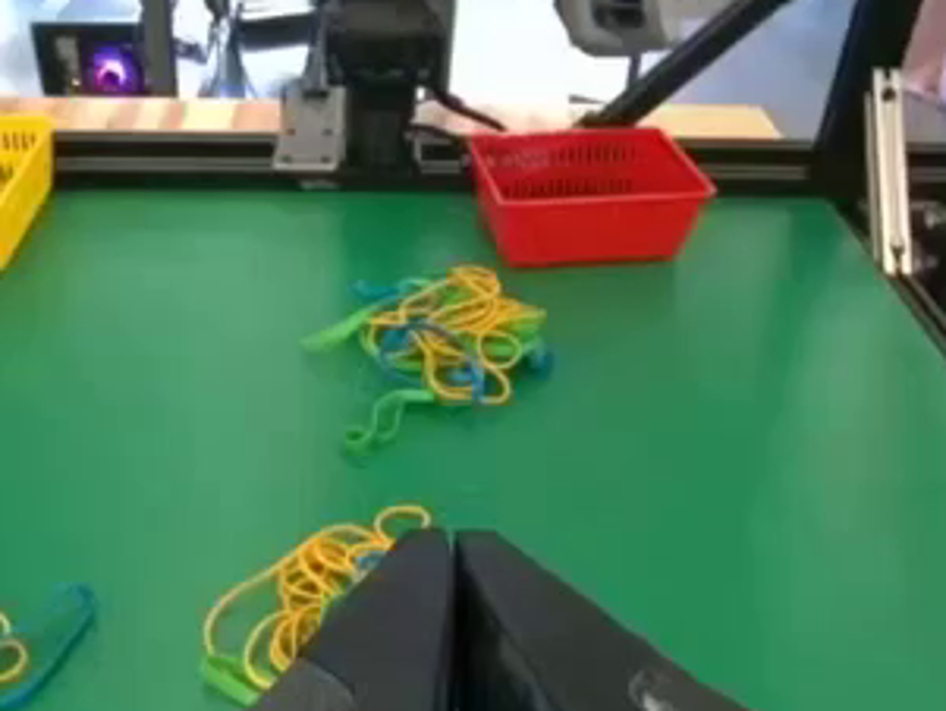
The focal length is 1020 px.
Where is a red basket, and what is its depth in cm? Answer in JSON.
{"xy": [592, 215], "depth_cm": 68.2}
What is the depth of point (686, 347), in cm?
63.8
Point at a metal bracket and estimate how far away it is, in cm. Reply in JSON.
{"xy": [894, 253], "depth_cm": 71.2}
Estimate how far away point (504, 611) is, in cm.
8.4
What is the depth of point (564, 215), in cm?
68.0
